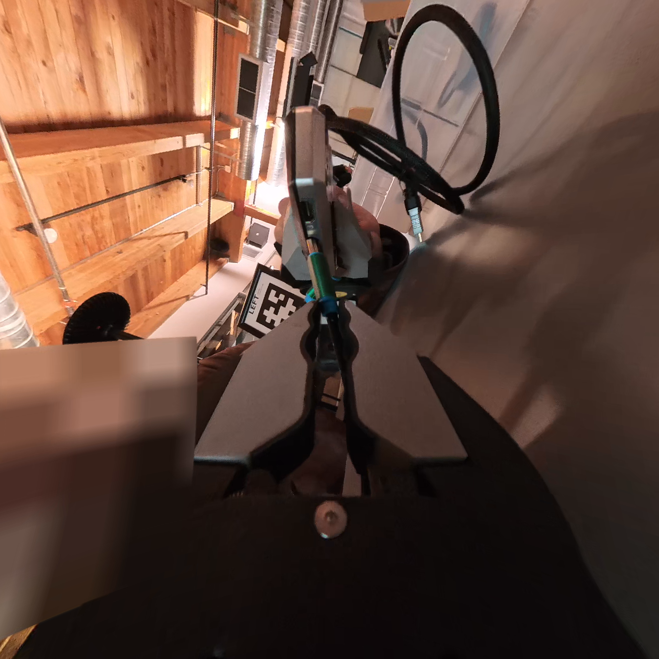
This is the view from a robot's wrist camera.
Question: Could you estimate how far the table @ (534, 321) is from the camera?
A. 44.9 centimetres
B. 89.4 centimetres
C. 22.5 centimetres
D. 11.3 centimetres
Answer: D

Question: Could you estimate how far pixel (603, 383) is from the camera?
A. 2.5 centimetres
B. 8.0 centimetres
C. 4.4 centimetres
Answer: B

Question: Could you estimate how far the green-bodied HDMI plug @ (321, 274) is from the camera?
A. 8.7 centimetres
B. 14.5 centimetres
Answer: B

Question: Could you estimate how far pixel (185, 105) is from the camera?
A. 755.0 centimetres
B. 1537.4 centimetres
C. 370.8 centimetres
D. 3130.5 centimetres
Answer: C

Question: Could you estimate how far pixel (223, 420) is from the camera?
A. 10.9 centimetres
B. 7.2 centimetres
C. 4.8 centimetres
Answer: B

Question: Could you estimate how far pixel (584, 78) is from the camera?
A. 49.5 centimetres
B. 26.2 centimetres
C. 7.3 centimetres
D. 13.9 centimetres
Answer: D

